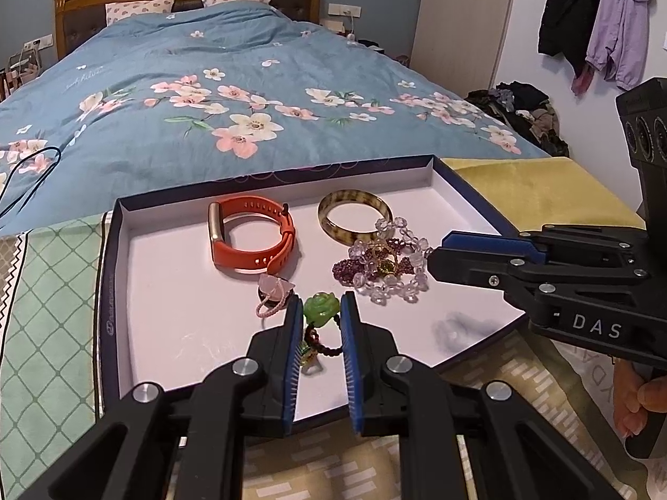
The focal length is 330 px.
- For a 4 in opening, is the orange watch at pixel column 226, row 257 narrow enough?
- Yep
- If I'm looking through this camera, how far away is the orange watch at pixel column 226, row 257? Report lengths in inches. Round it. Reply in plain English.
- Seen from the camera, the orange watch at pixel column 226, row 257 lies at a depth of 8 in.
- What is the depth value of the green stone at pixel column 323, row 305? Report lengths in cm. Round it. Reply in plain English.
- In camera coordinates, the green stone at pixel column 323, row 305 has a depth of 13 cm.
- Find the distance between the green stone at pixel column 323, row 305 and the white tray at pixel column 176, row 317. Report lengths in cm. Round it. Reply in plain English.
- The 3D distance between the green stone at pixel column 323, row 305 and the white tray at pixel column 176, row 317 comes to 11 cm.
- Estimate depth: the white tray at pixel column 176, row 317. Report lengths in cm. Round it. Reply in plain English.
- Along the camera's viewing axis, the white tray at pixel column 176, row 317 is 18 cm out.
